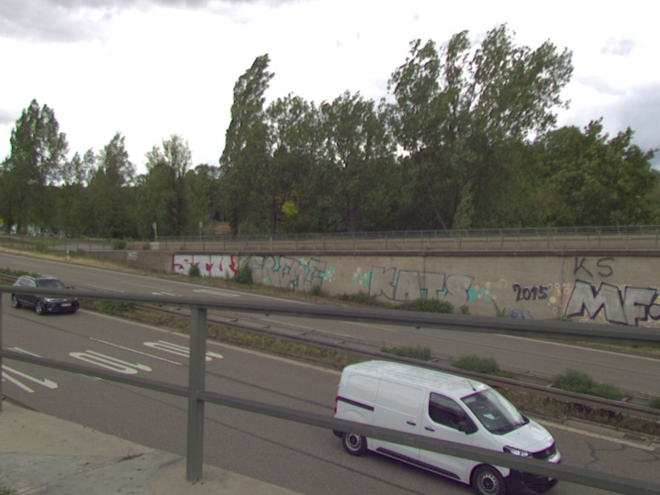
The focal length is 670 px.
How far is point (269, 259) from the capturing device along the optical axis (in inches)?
1858

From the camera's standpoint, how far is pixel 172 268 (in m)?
54.6

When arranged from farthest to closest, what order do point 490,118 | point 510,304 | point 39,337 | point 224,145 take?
point 224,145
point 490,118
point 510,304
point 39,337

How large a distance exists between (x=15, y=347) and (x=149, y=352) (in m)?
4.95

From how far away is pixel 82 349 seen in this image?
24.6 m

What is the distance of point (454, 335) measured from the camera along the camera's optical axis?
32.0 metres

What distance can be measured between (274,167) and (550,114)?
23.8m

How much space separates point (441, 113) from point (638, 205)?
588 inches

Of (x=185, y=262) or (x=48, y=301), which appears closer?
(x=48, y=301)

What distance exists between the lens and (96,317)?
1256 inches

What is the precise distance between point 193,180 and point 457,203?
3418 cm

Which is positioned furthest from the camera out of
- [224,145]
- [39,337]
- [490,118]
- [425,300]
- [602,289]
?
[224,145]

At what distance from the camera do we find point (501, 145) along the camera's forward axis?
47.3 metres

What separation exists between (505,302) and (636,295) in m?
6.44

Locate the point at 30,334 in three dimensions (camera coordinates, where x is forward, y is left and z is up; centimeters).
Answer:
(2718, 1235, -349)

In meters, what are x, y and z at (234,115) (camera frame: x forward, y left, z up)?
(58.96, 8.54, 11.44)

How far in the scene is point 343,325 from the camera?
33.8 meters

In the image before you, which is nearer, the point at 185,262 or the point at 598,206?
the point at 598,206

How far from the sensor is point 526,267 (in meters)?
35.0

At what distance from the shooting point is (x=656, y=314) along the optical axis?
102ft

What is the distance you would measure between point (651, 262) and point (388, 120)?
26930 millimetres

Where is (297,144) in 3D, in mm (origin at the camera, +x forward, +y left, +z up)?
(50910, 2485, 7700)

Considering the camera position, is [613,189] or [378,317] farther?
[613,189]
